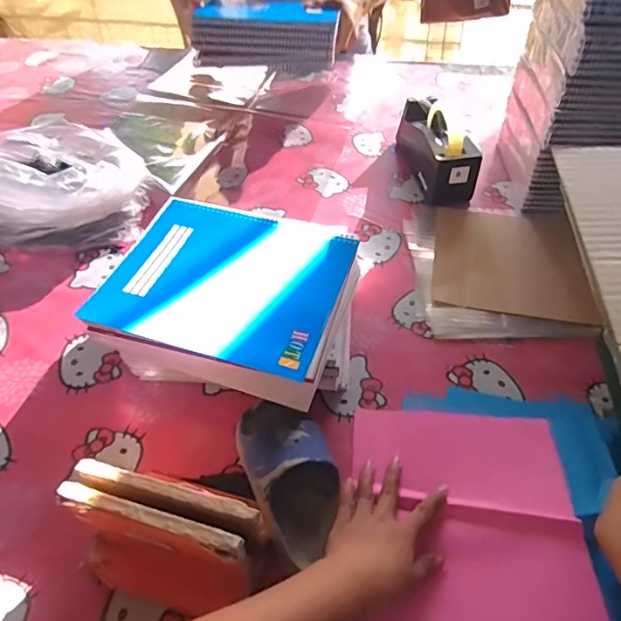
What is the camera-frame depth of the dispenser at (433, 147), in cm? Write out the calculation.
Edge pixels: (408, 98), (467, 204)
Real span across the line of sight ≈ 20.7 cm
Span in the image = √((467 − 408)² + (204 − 98)²) = 121 px
Focal length ≈ 500 px
Distance from the camera = focal length × real span / span in the image = 500 × 20.7 / 121 = 85.5 cm
